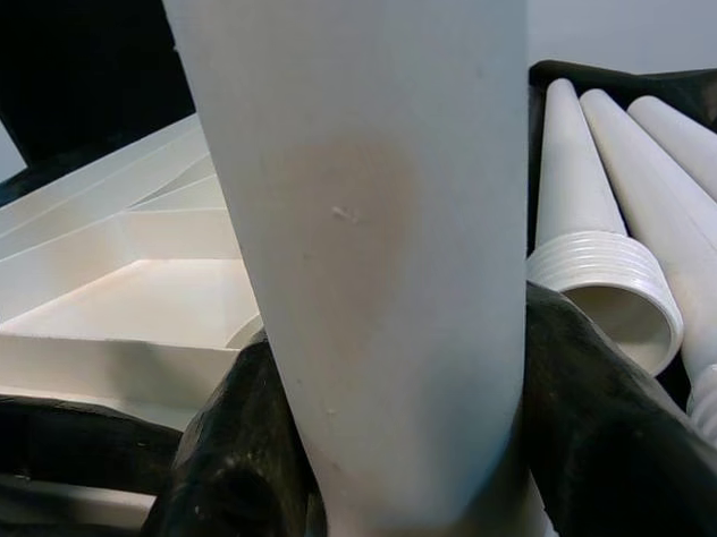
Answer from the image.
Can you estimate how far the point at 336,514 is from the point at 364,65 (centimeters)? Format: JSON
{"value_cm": 6.1}

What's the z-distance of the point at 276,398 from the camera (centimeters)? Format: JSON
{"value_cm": 6.2}

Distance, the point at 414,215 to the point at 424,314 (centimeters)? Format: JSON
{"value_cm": 1.2}

